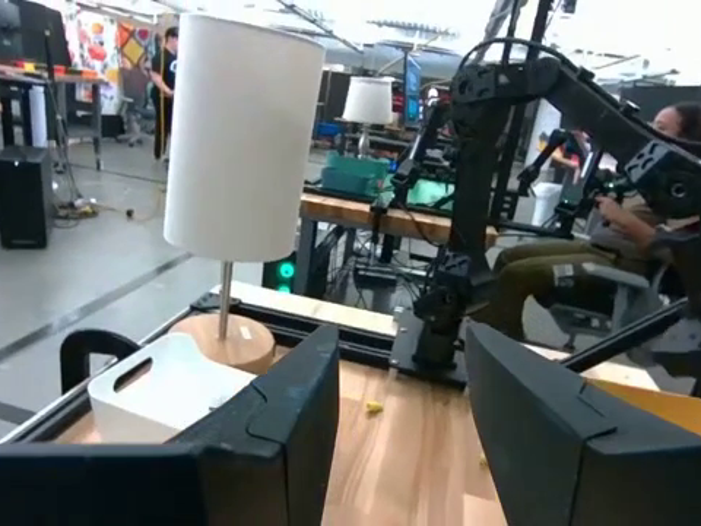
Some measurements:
Need to know the nearer one: point [606, 424] or point [462, 405].
point [606, 424]
Point [322, 342] and point [673, 193]: how much farther off is the second one, in mm? A rough figure will do. Digits only.
340
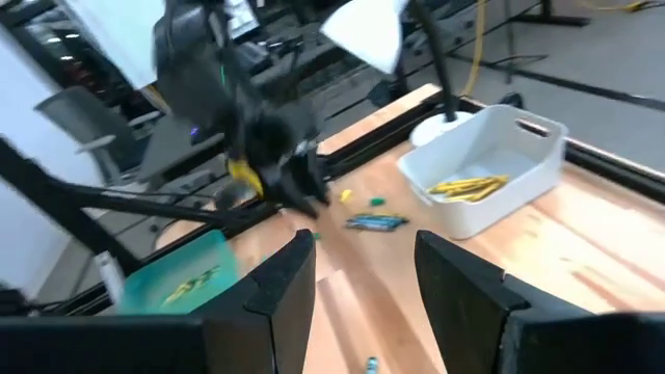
Need to know the nearer one: point [218, 118] or point [189, 251].
point [218, 118]
